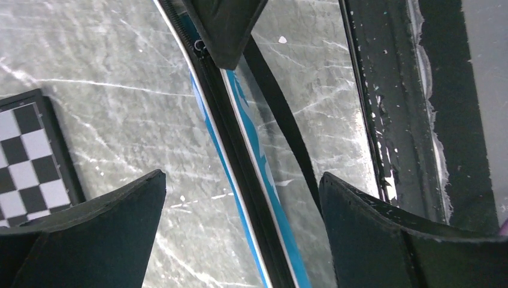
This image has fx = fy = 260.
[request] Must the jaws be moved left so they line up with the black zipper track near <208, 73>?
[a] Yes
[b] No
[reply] [a]
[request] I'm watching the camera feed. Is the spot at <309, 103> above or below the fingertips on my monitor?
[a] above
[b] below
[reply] [a]
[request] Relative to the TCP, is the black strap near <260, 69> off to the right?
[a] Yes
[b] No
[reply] [a]
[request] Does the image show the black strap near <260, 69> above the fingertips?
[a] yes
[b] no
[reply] [a]
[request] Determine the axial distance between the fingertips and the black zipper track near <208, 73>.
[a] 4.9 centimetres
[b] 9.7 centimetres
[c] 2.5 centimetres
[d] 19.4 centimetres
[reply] [a]
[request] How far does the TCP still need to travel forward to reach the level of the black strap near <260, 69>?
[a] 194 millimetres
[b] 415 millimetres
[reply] [a]
